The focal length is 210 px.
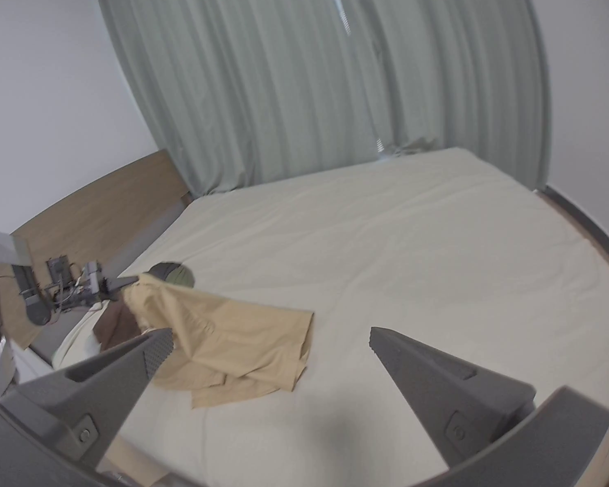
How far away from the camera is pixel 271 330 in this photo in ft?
1.522

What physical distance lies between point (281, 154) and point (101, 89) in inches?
53.14

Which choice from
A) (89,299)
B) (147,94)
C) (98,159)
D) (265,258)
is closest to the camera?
(89,299)

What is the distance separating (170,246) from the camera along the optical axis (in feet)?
3.156

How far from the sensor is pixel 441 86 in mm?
944

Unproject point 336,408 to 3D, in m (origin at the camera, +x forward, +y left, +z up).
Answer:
(0.325, -0.064, -0.289)

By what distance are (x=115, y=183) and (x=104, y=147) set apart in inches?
11.04

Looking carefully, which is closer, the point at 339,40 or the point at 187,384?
the point at 187,384

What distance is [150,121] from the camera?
113.4 cm

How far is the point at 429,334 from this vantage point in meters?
0.386

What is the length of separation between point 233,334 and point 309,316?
179mm

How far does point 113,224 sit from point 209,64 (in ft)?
3.673

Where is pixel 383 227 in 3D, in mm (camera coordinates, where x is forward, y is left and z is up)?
(707, -266, 50)

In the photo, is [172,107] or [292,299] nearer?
[292,299]

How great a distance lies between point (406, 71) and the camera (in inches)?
35.63

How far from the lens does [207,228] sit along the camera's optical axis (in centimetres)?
103.1

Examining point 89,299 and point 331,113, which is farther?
point 331,113

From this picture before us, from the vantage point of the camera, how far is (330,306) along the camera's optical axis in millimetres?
507

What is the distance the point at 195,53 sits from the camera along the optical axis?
0.913 meters

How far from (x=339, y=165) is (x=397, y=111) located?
501mm

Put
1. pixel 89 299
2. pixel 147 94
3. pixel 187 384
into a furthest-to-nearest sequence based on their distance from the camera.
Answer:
pixel 147 94
pixel 187 384
pixel 89 299

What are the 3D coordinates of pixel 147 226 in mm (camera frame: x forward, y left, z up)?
(1105, 977, 92)

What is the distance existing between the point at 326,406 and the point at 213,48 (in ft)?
5.427
